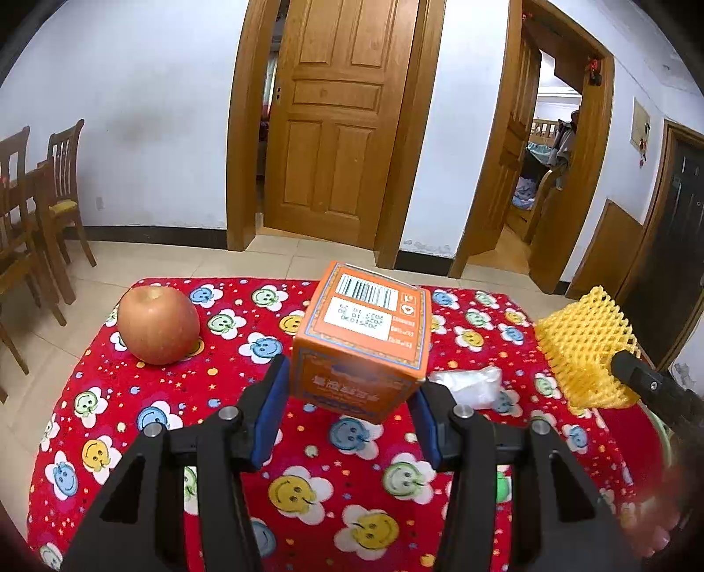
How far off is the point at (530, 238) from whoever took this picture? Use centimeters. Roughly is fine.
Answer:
Roughly 258 cm.
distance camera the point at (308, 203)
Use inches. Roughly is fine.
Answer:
65 in, roughly.
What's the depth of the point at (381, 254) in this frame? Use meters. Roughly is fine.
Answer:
Depth: 1.53 m.
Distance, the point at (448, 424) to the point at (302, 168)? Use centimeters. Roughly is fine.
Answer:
170 cm or so.
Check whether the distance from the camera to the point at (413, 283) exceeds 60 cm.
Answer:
Yep.
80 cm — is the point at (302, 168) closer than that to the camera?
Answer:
Nope.
